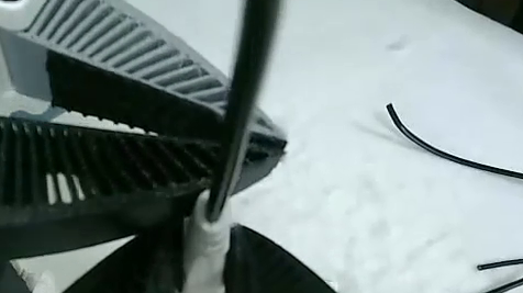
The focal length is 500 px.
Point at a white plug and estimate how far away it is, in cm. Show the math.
Position in the image: (201, 275)
Opposite edges: (183, 248), (227, 252)
Size in the image = sqrt((227 - 183)^2 + (252 - 248)^2) = 44 px
Real size ≈ 1.1 cm
Distance from the camera = focal length * real size / size in the image = 500 * 1.1 / 44 = 12.5 cm
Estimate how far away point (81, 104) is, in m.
0.120
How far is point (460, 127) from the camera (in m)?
0.412
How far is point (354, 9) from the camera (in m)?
0.561
